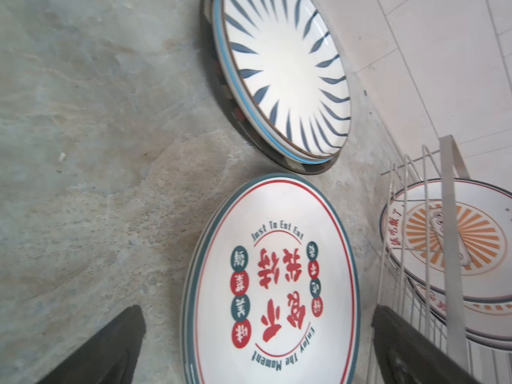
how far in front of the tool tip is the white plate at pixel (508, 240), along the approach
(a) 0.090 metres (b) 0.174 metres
(b) 0.174 metres
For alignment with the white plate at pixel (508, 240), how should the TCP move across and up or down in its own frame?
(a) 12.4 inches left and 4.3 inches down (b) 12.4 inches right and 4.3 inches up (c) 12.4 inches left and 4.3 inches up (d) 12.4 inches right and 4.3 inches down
(d) 12.4 inches right and 4.3 inches down
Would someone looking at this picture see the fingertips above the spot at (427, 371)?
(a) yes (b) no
(a) yes
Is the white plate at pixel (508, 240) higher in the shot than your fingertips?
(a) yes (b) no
(a) yes
